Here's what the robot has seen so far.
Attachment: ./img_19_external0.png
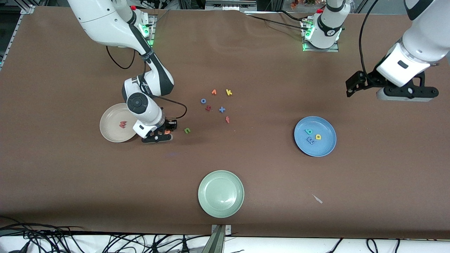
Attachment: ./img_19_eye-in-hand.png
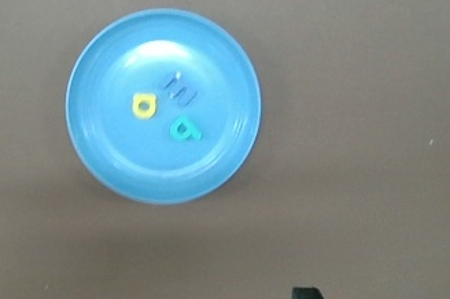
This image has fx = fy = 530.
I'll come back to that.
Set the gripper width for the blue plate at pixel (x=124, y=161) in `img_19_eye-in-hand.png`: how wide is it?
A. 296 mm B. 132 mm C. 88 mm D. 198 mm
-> D.
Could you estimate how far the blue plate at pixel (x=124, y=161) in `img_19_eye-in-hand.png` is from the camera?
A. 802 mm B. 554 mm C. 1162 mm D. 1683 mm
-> B.
